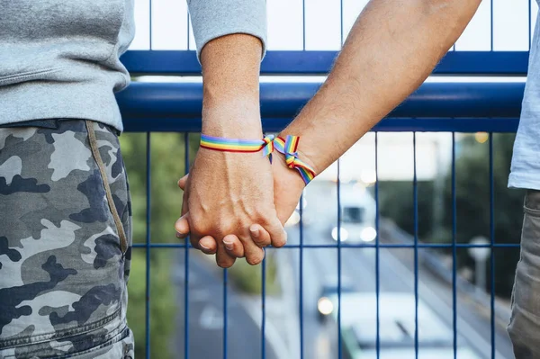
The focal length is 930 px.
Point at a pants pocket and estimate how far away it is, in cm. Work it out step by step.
Position in the image: (106, 185)
Opposite edges: (87, 121), (125, 252)
Size in pixels = sqrt((125 - 87)^2 + (252 - 121)^2) = 136 px
Actual size ≈ 15.0 cm
Distance = focal length * actual size / size in pixels = 930 * 15.0 / 136 = 102.6 cm
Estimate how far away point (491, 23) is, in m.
1.405
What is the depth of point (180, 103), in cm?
126.6
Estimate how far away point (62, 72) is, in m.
1.010
